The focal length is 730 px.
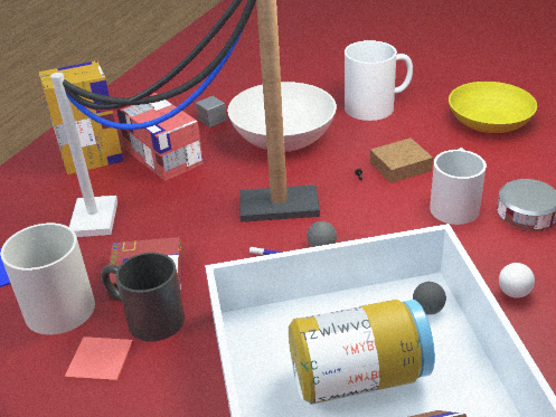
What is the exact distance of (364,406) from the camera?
0.767 m

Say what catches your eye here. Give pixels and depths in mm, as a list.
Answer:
- ball (430, 297): 843 mm
- bowl (297, 114): 1241 mm

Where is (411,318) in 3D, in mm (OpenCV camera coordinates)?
(137, 113, 743)

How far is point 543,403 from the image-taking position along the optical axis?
0.686m

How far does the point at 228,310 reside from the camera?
0.891 m

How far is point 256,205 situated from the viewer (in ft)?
3.414

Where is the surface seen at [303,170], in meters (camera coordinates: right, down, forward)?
(0.040, -0.059, 1.131)

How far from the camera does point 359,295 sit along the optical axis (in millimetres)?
900

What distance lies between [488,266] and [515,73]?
1.856 ft

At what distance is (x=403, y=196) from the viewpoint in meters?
1.065

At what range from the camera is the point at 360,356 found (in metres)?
0.723

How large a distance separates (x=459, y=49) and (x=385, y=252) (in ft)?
2.338

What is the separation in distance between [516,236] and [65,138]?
0.672 metres

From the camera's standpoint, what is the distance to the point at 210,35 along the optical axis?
89.2 cm
